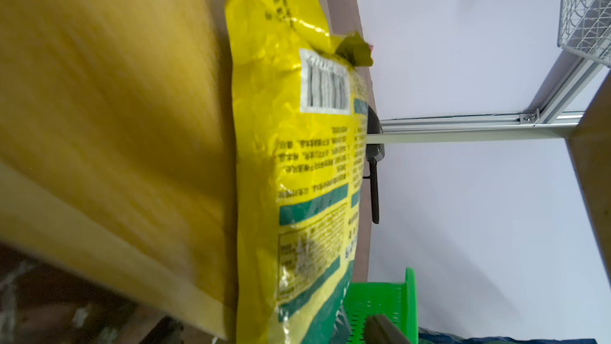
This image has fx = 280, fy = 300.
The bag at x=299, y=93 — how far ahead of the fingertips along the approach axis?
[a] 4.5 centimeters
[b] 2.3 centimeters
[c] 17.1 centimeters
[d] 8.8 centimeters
b
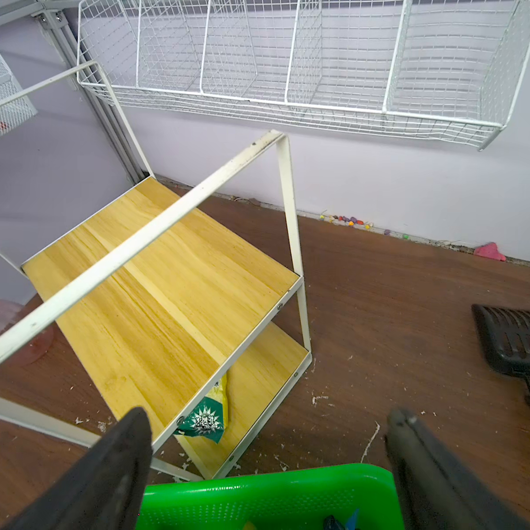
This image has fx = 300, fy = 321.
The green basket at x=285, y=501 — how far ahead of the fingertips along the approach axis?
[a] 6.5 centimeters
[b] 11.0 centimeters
b
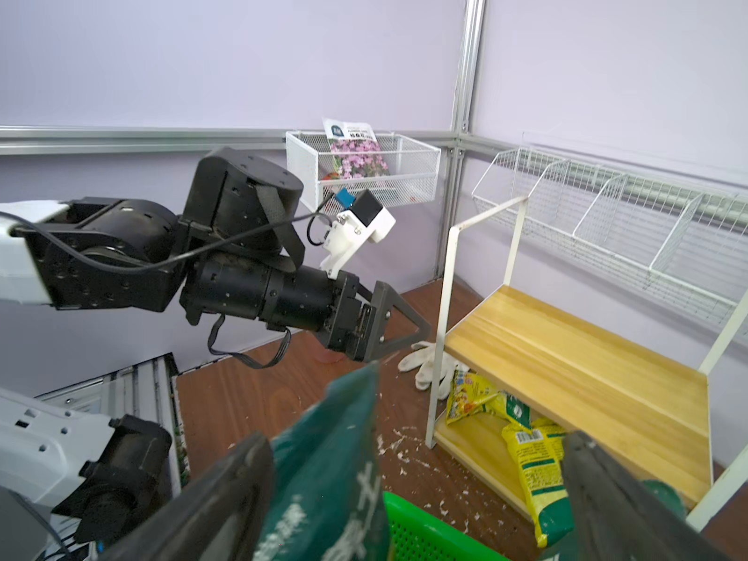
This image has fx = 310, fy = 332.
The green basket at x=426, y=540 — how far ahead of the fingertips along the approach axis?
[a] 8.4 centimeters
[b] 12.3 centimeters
b
